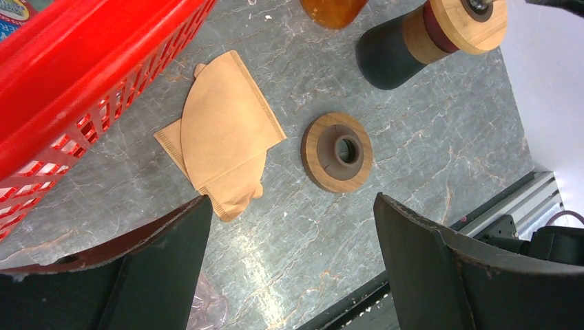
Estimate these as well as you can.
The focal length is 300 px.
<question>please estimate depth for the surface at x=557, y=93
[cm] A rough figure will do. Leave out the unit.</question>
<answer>58</answer>
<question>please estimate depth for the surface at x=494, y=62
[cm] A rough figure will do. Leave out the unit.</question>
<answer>58</answer>
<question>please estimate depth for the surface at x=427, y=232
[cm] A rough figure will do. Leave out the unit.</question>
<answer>9</answer>
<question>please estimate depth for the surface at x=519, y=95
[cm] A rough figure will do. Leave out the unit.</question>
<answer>62</answer>
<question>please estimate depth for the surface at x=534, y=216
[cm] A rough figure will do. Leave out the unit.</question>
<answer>58</answer>
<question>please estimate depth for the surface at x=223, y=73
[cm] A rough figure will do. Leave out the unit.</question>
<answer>32</answer>
